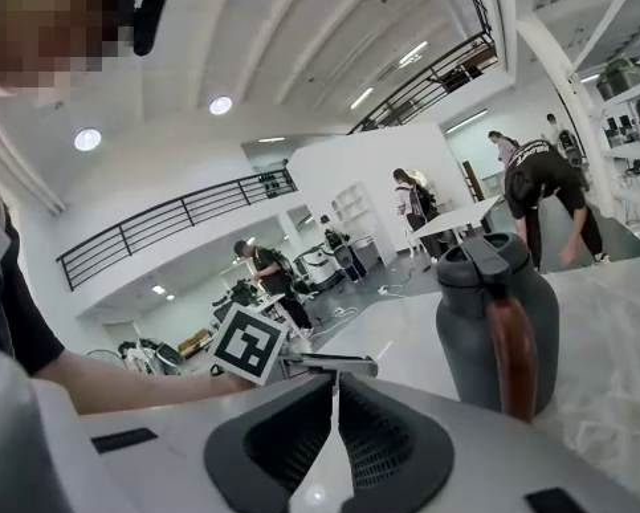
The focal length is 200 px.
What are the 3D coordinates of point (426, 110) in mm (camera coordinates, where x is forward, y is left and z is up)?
(3691, -2321, 3381)

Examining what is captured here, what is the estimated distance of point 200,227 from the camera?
406.1 cm

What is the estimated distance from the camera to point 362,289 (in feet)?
11.032

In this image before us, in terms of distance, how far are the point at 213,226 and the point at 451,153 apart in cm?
483.2

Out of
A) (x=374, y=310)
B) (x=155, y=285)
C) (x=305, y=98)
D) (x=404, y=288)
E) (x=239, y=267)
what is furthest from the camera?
(x=239, y=267)

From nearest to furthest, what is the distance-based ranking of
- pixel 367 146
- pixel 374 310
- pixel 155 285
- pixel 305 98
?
pixel 374 310, pixel 367 146, pixel 155 285, pixel 305 98

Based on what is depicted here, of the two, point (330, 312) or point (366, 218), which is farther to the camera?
point (366, 218)

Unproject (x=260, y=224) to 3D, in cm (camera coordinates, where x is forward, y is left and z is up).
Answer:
(509.6, 153.8, 82.7)

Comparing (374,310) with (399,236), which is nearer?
(374,310)

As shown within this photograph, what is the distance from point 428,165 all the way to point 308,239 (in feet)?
15.828

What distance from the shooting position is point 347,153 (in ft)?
13.461

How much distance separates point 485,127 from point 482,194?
164.0cm

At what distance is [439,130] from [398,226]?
1984 millimetres

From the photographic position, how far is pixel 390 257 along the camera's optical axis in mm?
4124

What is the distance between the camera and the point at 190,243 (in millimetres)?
3870

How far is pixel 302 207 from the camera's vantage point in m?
5.820

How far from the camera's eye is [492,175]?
3.653m

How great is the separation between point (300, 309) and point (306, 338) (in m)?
0.392

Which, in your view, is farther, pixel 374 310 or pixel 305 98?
pixel 305 98

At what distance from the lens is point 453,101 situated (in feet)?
10.443

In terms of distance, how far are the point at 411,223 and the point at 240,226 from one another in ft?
12.131

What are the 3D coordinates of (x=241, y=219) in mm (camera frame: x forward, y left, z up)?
(4619, 1852, 890)

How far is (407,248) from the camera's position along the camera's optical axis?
4.064 meters
